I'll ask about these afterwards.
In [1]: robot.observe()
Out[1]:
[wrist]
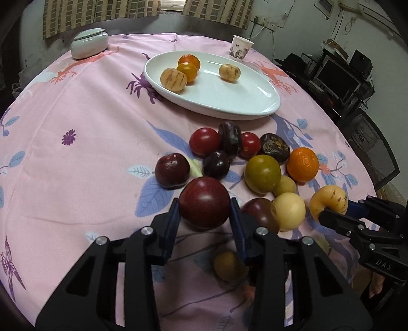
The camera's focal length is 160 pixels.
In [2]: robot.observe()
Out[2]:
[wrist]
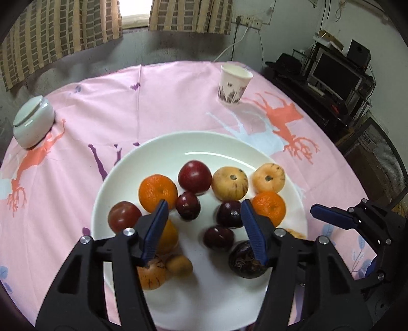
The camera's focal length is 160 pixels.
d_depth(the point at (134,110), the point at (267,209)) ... 13.5 cm
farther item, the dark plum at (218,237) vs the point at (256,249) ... the dark plum at (218,237)
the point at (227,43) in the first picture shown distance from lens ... 56.0 cm
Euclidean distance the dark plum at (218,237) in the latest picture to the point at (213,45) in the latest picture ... 107.4 cm
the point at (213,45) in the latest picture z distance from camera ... 81.4 cm
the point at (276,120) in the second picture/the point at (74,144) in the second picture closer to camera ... the point at (74,144) in the second picture
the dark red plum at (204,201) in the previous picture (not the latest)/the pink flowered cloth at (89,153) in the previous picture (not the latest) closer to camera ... the dark red plum
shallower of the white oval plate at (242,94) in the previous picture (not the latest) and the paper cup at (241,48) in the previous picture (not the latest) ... the white oval plate
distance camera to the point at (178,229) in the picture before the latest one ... 12.1 cm
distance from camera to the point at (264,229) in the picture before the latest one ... 7.7 cm
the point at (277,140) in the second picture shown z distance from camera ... 27.9 cm
